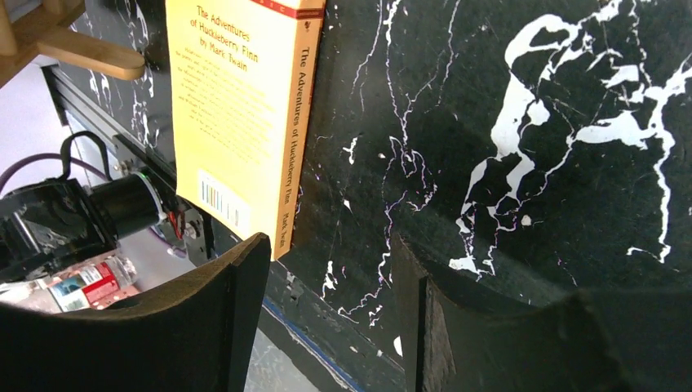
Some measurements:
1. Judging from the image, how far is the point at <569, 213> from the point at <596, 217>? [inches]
Approx. 0.3 inches.
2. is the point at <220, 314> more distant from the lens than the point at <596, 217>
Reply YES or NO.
NO.
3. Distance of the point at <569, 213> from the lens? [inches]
Approx. 5.2 inches.
